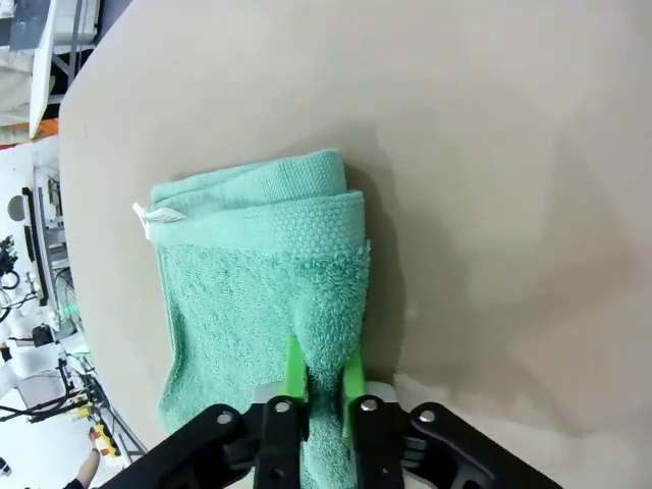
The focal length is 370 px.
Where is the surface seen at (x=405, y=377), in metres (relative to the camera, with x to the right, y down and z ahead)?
(0.032, 0.051, 0.142)

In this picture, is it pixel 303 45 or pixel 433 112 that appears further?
pixel 303 45

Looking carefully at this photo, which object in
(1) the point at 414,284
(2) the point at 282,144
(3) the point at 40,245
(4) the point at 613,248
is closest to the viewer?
(4) the point at 613,248

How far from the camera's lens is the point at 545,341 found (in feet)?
0.34

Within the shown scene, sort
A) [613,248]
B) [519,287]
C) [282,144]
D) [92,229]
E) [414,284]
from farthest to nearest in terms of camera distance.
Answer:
[92,229], [282,144], [414,284], [519,287], [613,248]

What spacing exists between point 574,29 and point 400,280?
107mm

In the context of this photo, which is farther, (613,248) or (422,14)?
(422,14)

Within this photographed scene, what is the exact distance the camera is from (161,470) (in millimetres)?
73

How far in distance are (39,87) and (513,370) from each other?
1.30 meters

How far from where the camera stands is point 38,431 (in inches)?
81.94

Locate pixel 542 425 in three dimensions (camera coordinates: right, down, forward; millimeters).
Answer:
(77, 62, 106)

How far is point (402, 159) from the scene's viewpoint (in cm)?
12.5

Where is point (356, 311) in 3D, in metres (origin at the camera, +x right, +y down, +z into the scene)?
(0.010, 0.021, 0.127)

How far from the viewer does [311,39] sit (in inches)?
5.50

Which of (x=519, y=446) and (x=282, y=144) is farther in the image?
(x=282, y=144)

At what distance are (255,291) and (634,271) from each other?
0.15 m

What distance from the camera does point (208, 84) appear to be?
192 millimetres

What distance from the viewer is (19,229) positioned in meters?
2.36

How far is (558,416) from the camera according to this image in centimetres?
10.1

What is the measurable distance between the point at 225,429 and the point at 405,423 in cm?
4.9

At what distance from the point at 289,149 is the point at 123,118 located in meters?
0.23

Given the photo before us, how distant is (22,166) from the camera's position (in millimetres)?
2407

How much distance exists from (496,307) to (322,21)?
13.0 cm
